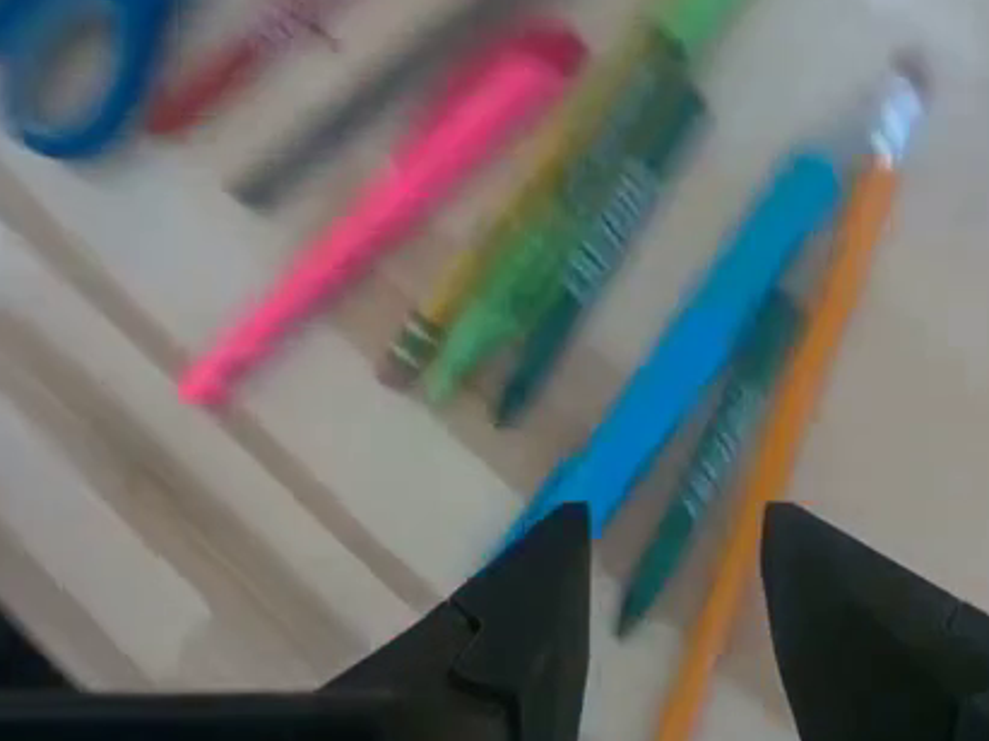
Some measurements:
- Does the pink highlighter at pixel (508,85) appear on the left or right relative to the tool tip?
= left
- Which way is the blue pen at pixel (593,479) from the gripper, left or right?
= left
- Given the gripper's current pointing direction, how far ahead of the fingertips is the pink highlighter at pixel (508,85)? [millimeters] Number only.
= 92
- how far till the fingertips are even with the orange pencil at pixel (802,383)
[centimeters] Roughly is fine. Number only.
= 7
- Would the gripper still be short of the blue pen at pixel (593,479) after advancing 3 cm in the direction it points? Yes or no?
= yes
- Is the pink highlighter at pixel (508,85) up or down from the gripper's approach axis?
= up
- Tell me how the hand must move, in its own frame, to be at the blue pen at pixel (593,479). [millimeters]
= left 13, then down 24, then forward 65
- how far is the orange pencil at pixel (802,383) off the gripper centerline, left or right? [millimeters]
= right 33
